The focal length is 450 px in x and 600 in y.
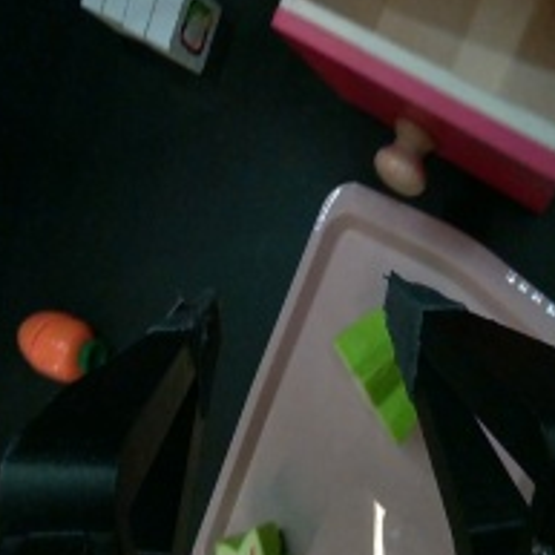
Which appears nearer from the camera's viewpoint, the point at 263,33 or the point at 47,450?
the point at 47,450

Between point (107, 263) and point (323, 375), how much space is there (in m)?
0.179

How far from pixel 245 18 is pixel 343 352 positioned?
0.589ft

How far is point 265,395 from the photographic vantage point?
270 millimetres

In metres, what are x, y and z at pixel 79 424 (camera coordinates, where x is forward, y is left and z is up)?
(0.078, 0.034, -0.019)

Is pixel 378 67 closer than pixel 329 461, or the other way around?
pixel 378 67

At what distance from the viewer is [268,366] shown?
266mm

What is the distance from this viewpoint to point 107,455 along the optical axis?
73 millimetres

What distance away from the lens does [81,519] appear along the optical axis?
71mm

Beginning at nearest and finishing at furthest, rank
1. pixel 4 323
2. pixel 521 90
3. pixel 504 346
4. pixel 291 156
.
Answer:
pixel 504 346
pixel 521 90
pixel 291 156
pixel 4 323

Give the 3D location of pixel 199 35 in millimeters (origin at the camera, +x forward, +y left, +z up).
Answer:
(289, 51, 118)

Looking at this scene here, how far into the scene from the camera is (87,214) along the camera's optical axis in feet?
1.151

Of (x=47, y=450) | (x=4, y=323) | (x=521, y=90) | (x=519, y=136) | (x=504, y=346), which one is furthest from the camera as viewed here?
(x=4, y=323)

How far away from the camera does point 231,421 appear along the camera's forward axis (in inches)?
11.25

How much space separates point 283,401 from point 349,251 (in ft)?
0.253

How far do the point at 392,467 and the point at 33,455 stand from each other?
202 mm

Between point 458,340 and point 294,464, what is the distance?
0.598 feet

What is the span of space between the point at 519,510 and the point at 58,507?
96mm

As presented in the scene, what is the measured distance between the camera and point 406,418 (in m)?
0.210

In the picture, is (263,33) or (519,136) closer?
(519,136)

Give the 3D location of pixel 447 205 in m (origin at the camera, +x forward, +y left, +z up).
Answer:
(0.231, -0.088, 0.028)

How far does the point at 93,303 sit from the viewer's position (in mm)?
343

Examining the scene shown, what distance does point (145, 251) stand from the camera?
0.322m
